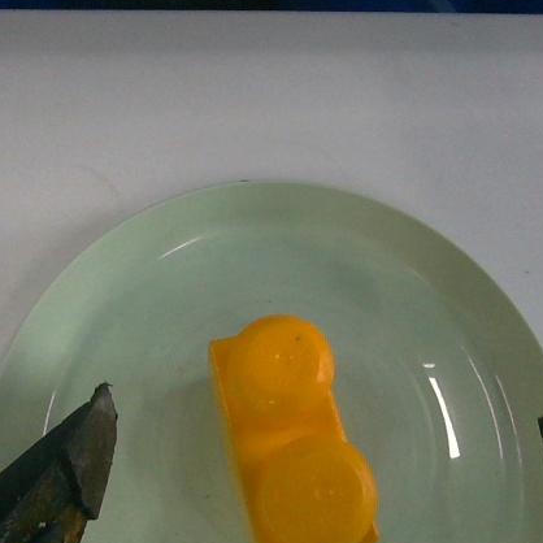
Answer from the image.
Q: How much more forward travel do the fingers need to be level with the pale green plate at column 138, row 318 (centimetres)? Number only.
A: 8.1
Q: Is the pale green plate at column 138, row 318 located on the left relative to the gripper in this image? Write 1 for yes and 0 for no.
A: 1
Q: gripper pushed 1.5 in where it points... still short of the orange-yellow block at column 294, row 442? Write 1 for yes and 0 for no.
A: 0
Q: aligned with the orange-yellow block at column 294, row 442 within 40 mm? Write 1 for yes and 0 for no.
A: 1
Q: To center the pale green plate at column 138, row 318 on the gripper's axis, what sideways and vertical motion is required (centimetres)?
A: left: 5.7, then down: 2.7
